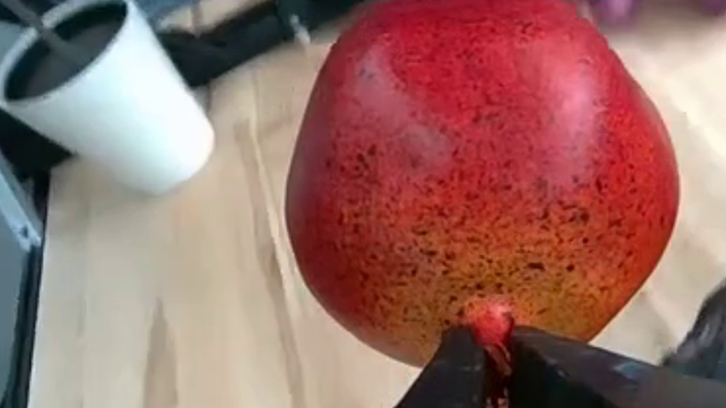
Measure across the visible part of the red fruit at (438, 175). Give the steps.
True span ≈ 8.0 cm
Edge pixels: (287, 198), (668, 141)
Span in pixels = √((668 − 287)² + (198 − 141)²) = 385 px
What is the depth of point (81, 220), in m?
0.601
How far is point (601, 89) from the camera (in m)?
0.123
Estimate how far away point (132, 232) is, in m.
0.566
